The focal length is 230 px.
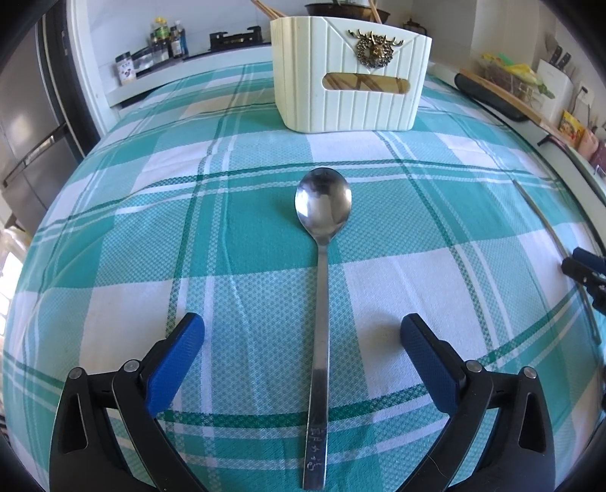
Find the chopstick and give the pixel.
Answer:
(549,227)

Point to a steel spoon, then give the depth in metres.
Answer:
(322, 288), 0.119 metres

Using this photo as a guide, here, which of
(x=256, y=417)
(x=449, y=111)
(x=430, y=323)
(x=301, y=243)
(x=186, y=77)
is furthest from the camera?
(x=186, y=77)

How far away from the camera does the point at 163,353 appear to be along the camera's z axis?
7.2 cm

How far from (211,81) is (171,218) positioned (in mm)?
448

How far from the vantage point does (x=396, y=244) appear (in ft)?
0.447

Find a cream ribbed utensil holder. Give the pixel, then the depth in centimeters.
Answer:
(350,81), 17.4 centimeters

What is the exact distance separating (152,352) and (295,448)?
72mm

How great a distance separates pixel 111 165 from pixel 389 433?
0.366m

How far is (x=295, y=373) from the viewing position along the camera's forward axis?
96 mm

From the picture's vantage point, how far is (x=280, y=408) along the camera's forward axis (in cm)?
8.6

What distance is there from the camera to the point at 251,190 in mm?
165

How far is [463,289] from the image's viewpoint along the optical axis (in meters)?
0.116

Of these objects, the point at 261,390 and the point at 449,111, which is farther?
the point at 449,111

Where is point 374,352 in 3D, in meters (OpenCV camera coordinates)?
(0.035, 0.049, 0.101)

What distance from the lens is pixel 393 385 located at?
9.0 centimetres

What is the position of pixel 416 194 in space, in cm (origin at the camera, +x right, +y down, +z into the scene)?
(9.0, -4.4, 16.3)

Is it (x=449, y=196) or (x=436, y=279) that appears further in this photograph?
(x=449, y=196)

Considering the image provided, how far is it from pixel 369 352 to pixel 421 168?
0.554 feet

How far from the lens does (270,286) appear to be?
122 millimetres
